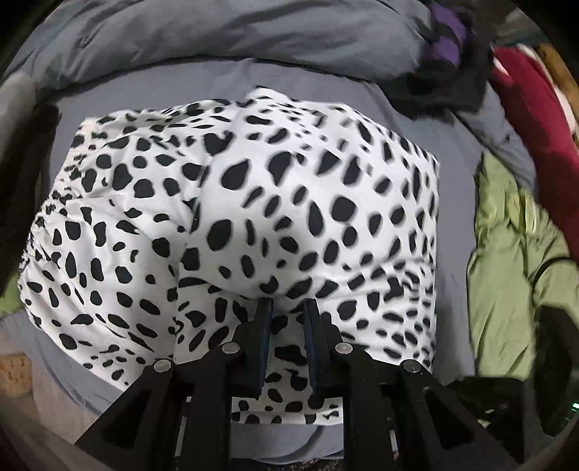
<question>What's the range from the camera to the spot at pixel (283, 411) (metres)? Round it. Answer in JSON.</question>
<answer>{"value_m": 0.10}</answer>
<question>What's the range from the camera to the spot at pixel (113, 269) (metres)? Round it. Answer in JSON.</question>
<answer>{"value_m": 0.10}</answer>
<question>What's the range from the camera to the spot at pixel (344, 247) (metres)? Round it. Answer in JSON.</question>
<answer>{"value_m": 0.12}</answer>
